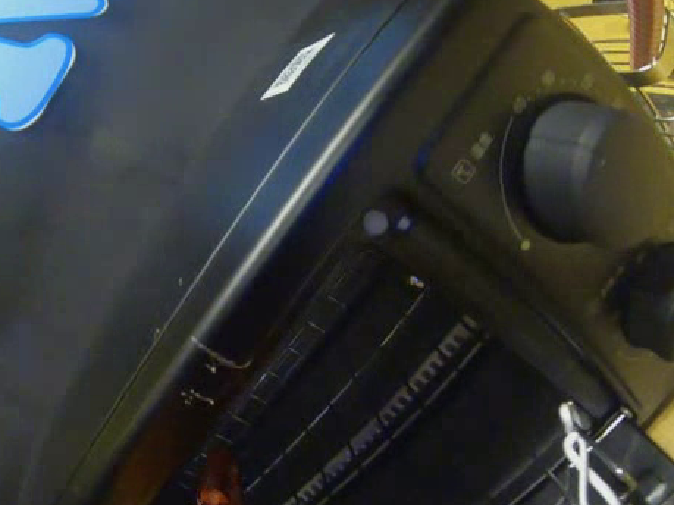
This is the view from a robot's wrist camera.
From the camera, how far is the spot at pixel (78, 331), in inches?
Somewhere near 16.0 inches.

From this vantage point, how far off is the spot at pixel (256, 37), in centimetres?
Maybe 36.6 centimetres.

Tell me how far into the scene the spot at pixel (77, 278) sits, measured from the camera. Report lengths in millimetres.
386 millimetres, roughly.

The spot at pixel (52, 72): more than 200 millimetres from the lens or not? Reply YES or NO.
YES

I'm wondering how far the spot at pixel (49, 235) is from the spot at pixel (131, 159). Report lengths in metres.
Just about 0.109 metres.

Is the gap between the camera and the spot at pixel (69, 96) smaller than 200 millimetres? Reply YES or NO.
NO

